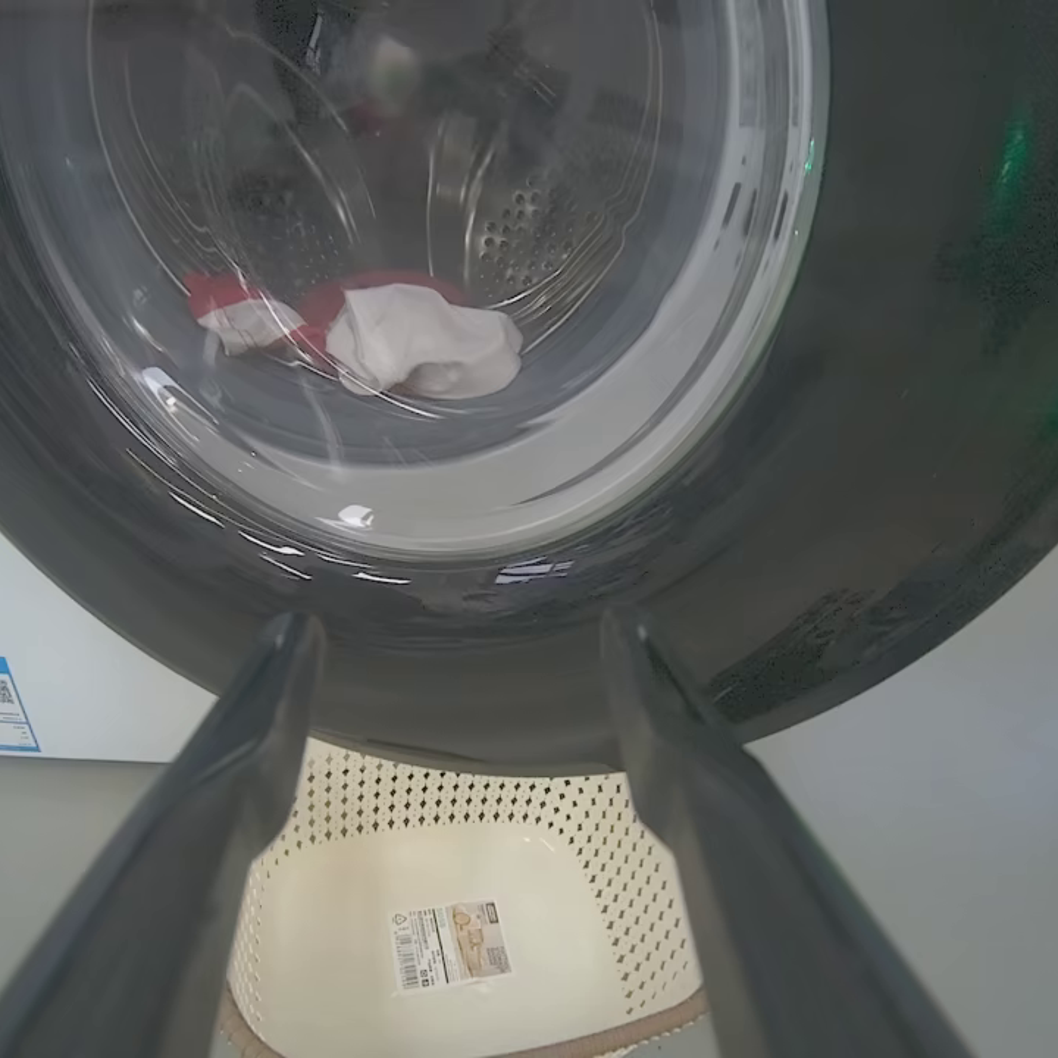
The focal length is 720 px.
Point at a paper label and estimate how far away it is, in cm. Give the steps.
Position in the image: (444, 938)
Endpoints: (394, 955), (503, 937)
Size in the image = sqrt((503 - 394)**2 + (955 - 937)**2) = 110 px
Actual size ~ 8.0 cm
Depth = focal length * actual size / size in the image = 720 * 8.0 / 110 = 52.4 cm
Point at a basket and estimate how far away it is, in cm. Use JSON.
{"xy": [412, 842], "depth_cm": 57.5}
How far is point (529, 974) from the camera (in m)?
0.513
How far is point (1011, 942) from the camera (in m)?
0.592
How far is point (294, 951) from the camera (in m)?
0.502
